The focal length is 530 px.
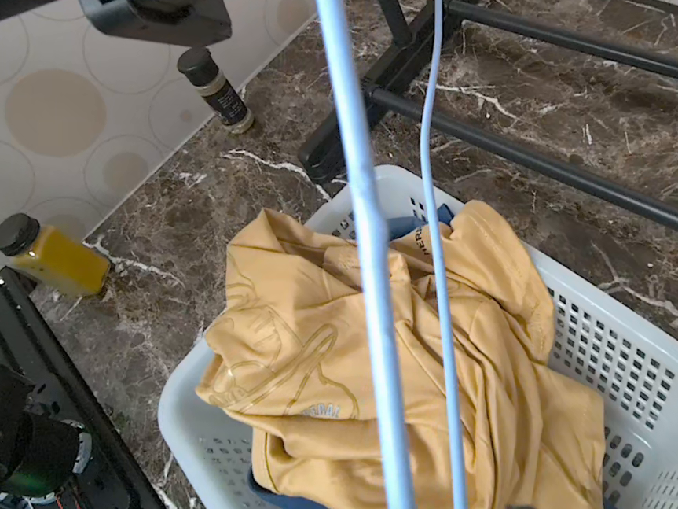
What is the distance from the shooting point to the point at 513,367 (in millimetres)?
336

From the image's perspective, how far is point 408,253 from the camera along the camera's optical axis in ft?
1.325

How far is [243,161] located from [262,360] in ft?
1.396

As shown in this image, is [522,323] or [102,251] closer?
[522,323]

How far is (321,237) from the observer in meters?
0.401

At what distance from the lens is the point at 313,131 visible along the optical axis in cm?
62.9

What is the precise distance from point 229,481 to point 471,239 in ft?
0.776

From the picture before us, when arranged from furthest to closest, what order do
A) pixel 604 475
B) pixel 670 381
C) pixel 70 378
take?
pixel 70 378 > pixel 604 475 > pixel 670 381

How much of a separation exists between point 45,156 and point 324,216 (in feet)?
1.528

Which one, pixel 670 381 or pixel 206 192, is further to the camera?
pixel 206 192

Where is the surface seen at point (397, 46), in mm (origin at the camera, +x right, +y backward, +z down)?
(76, -644, -239)

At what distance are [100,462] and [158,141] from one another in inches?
17.05

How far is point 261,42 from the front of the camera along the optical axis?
2.833 feet

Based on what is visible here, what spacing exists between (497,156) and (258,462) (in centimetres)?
34.9

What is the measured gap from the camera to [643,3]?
0.563 meters

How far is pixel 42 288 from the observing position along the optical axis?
0.756 meters

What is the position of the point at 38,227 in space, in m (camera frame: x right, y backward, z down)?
(-0.304, -0.647, -0.028)

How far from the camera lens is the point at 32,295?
2.480ft

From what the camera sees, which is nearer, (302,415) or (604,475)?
(302,415)

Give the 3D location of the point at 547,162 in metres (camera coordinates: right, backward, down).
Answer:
(0.202, -0.477, -0.083)

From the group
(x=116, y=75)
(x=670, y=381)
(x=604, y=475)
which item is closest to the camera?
(x=670, y=381)

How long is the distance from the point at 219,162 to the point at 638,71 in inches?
20.73

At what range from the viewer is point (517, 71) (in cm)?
59.4
